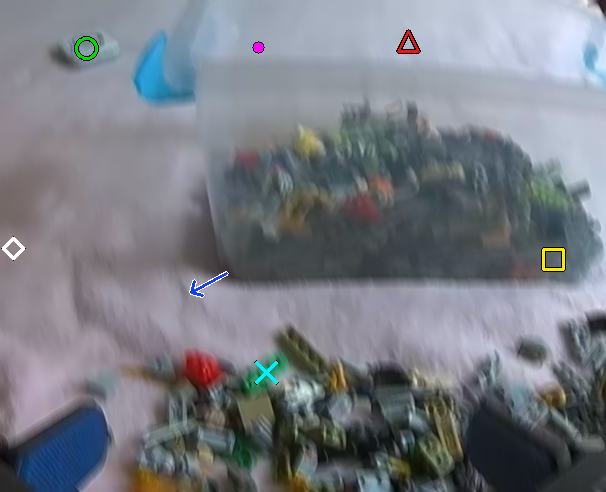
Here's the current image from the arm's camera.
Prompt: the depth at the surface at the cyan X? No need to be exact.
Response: Relative to the camera, the surface at the cyan X sits at a depth of 11 in.

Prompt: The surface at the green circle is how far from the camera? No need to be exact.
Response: The surface at the green circle lies at roughly 24 in from the camera.

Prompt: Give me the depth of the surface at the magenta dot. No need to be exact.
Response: The surface at the magenta dot sits 15 in from the camera.

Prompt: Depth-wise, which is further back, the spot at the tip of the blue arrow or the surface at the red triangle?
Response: Ranking the spot at the tip of the blue arrow and the surface at the red triangle by depth, the farther comes out as the surface at the red triangle.

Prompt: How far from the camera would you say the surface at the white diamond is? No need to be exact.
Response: The surface at the white diamond has a depth from the camera of 14 in.

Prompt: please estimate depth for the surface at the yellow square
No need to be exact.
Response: The estimated depth of the surface at the yellow square from the camera is 12 in.

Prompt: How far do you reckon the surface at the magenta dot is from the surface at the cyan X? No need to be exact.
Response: Measured point to point, the surface at the magenta dot and the surface at the cyan X are 9 in apart.

